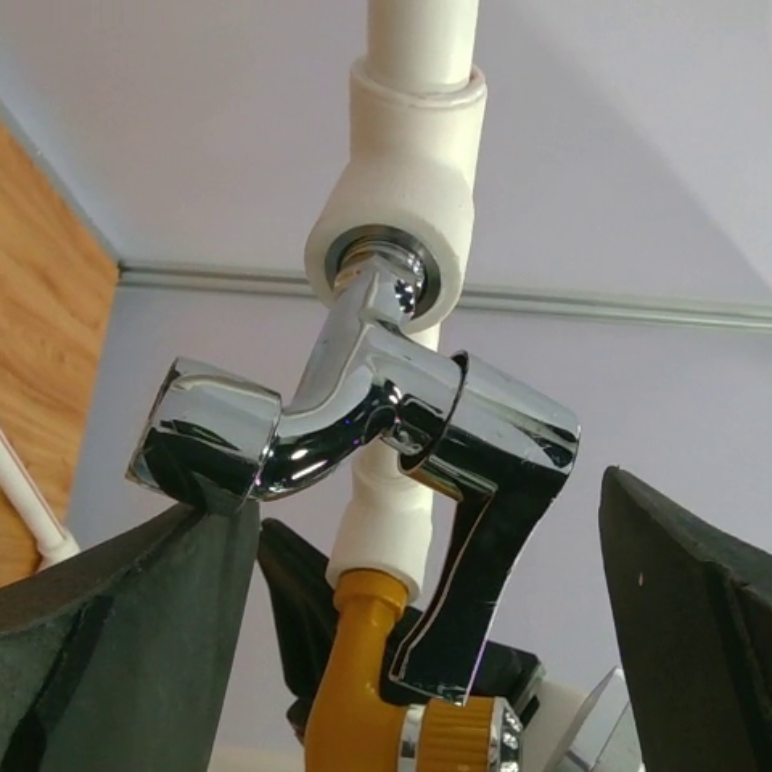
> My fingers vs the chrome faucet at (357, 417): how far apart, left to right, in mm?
Left 12 mm.
